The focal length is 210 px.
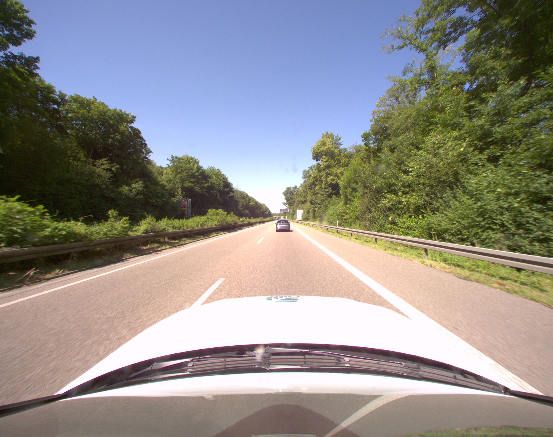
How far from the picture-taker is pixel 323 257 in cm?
809

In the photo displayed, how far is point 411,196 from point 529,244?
761cm

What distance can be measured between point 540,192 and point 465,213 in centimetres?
223

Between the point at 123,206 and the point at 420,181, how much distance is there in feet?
121

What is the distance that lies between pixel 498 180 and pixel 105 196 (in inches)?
1471

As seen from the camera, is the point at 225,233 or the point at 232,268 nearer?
the point at 232,268

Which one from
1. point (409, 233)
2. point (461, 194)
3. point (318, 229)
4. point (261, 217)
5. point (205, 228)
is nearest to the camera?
point (461, 194)

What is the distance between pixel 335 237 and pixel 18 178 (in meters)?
29.9

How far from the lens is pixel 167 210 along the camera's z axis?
138 feet

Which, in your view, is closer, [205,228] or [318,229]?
[205,228]

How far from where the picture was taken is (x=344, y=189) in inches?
921

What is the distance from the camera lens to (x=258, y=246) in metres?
11.6

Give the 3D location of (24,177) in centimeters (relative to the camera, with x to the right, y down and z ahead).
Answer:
(-2367, -366, 1916)

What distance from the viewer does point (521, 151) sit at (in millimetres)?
7268

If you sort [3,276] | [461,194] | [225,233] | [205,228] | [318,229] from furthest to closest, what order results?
[318,229], [225,233], [205,228], [461,194], [3,276]

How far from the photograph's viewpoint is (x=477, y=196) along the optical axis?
24.7ft

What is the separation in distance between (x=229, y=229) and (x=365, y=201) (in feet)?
56.9

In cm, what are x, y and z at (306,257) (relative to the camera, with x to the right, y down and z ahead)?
(103, 157, 814)

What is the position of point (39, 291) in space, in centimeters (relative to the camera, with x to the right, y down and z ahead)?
(-529, 160, 455)

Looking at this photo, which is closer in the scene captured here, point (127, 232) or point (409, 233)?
point (127, 232)

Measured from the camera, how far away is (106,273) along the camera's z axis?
19.8 ft

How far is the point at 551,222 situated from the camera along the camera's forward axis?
5.90m

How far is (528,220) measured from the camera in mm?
6080
